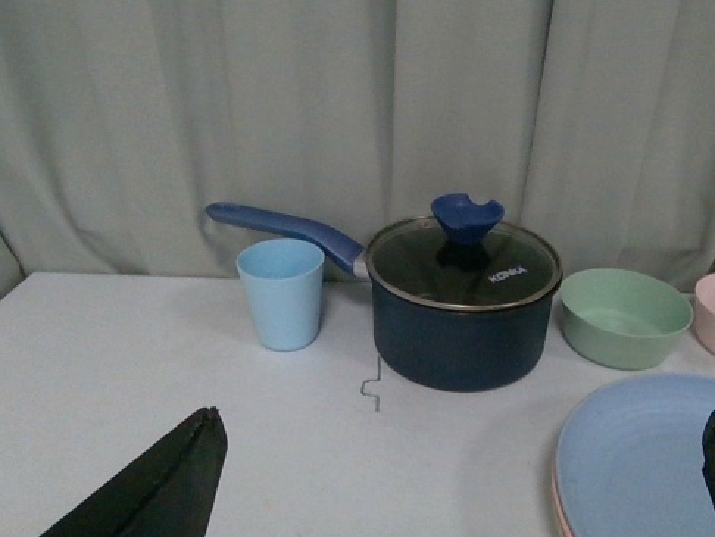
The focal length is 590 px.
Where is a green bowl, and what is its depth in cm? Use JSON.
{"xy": [625, 318], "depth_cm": 60.2}
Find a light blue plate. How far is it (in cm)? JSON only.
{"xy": [628, 450], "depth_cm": 43.4}
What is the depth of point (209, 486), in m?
0.095
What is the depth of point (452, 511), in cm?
39.5
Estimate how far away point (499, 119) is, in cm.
53.2
